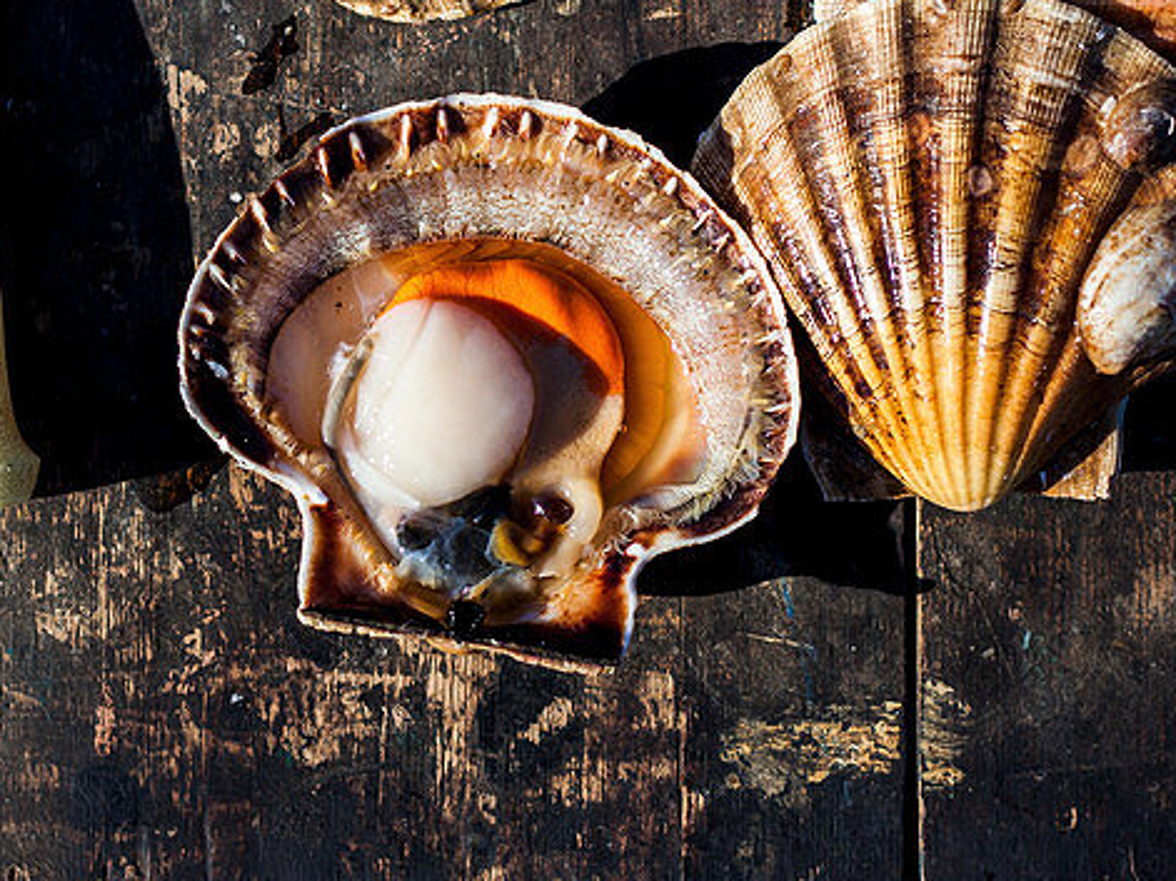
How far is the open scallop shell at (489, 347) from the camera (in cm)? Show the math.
Edge pixels: (181, 382), (796, 382)
Real size ≈ 11.9 cm
Size in the image = 796 - 181 = 615 px
Focal length ≈ 3590 px
Depth = focal length · real size / size in the image = 3590 · 11.9 / 615 = 69.5 cm
